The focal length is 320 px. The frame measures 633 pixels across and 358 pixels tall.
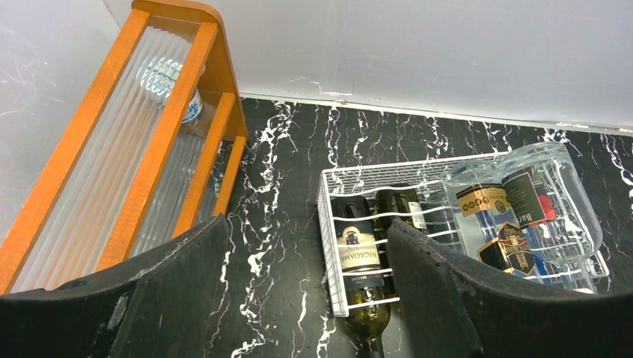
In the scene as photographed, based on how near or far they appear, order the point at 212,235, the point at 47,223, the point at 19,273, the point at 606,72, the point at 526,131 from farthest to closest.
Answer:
1. the point at 526,131
2. the point at 606,72
3. the point at 47,223
4. the point at 19,273
5. the point at 212,235

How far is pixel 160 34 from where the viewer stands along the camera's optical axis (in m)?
0.405

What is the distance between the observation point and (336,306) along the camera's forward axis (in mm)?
478

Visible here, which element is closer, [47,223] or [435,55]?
[47,223]

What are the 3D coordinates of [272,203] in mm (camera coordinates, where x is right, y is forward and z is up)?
(-71, 606, -41)

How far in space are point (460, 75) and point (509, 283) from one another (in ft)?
2.138

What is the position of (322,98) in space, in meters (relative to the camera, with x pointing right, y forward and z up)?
(0.025, 0.704, 0.183)

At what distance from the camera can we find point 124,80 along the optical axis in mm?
368

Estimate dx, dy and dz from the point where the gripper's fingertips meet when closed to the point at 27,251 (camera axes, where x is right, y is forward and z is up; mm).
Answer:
(-229, 111, -39)

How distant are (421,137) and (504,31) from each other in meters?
0.234

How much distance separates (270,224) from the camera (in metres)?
0.591

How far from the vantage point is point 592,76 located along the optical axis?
1.972 ft

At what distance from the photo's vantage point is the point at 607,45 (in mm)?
539

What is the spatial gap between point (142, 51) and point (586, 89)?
793mm

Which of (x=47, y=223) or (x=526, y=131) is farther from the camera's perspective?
(x=526, y=131)

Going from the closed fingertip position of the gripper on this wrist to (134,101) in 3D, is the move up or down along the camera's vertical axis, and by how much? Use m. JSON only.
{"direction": "up", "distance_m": 0.116}

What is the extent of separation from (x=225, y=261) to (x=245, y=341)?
13.3cm

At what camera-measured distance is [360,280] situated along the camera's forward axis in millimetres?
479

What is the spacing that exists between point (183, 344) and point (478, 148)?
711 mm

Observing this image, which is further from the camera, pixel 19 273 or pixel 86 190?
pixel 86 190

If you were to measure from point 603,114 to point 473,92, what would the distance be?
0.302m

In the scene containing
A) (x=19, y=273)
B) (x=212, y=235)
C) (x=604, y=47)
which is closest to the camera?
(x=212, y=235)

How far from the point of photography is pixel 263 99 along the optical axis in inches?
27.51

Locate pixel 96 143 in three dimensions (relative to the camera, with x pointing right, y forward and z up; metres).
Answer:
(-0.222, 0.332, 0.040)

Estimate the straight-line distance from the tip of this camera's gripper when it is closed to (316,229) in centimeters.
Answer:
44.8

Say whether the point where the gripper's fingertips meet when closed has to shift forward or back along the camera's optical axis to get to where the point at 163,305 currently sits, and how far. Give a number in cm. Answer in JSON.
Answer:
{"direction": "back", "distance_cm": 6.6}

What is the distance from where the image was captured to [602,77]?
0.601 metres
